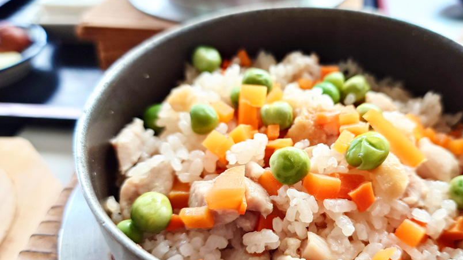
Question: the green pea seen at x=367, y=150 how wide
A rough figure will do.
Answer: 9 mm

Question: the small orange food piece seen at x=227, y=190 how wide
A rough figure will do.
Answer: 9 mm

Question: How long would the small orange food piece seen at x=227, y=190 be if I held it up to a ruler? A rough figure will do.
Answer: It measures roughly 13 mm.

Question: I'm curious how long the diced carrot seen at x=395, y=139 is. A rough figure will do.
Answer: Probably 21 mm.

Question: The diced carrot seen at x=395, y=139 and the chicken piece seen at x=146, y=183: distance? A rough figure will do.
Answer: approx 72 mm

